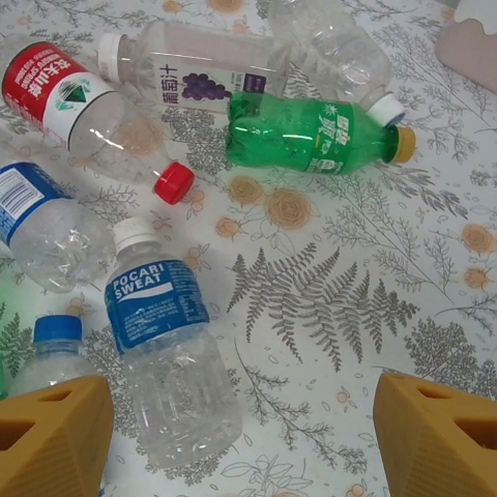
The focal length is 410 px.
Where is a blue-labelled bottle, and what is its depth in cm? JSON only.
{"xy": [33, 217], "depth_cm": 27.1}
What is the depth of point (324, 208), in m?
0.361
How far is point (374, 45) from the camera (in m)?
0.369
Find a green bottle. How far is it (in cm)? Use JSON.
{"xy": [308, 135], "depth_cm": 31.8}
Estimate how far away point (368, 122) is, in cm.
33.3
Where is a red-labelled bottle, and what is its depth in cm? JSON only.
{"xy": [64, 98], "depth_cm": 29.6}
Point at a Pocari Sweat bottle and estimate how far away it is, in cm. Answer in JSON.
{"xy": [163, 342], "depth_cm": 25.8}
